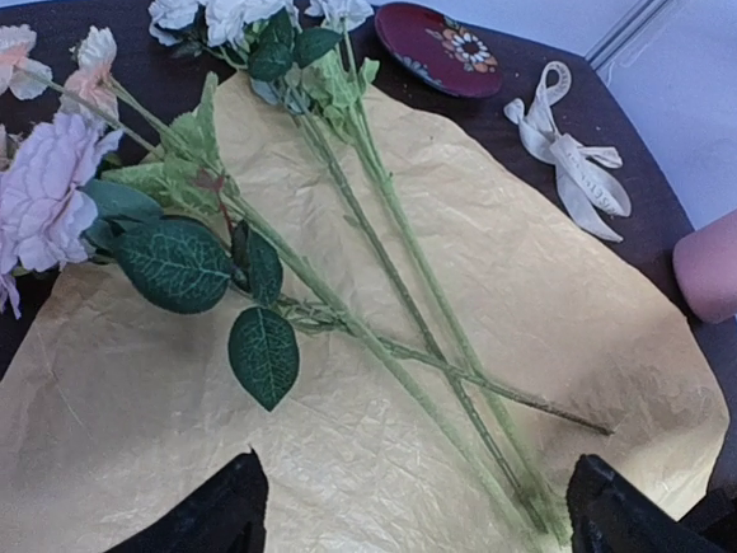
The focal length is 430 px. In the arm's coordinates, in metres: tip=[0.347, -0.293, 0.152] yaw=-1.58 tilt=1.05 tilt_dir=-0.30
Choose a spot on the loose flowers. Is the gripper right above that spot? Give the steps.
Loose flowers: at (370, 237)
Going straight down, the gripper lands at: (301, 485)
Offset right in the image ≈ 0.027 m
Offset up in the image ≈ 0.155 m
Image right, in the arm's axes = (cos(yaw), sin(yaw)) = (cos(-1.58), sin(-1.58)) = (-0.009, -1.000)
Image up, in the arm's axes = (-sin(yaw), cos(yaw)) = (1.000, -0.009)
Move = offset right * image right + offset up * image up = 0.027 * (-0.009, -1.000) + 0.155 * (1.000, -0.009) = (0.155, -0.028) m
Goal = tip + move = (0.347, -0.293) + (0.155, -0.028) = (0.502, -0.321) m
Distance to move = sqrt(0.155^2 + (-0.028)^2) = 0.158 m
Lined up (within 0.02 m)? 0.158 >= 0.02, so no
